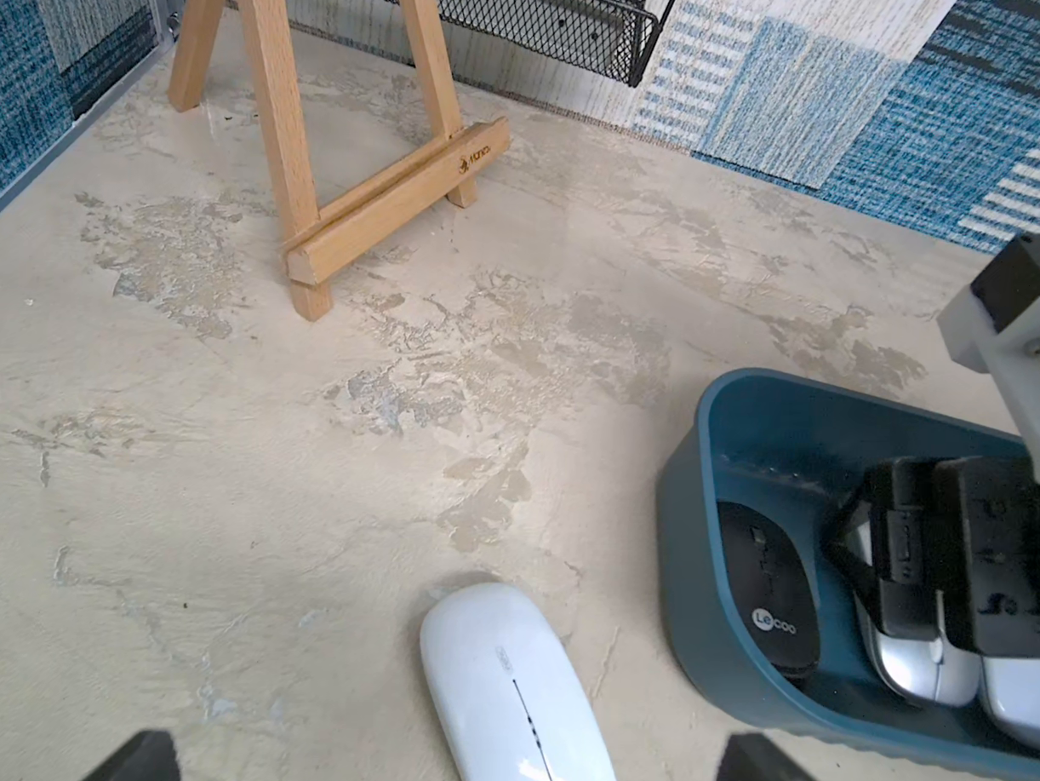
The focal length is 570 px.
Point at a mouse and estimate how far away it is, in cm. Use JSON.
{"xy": [501, 678], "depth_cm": 22.6}
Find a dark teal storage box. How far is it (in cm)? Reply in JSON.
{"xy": [785, 437], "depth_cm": 31.9}
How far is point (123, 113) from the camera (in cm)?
40.2
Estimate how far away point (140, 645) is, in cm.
23.5
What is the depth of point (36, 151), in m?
0.432
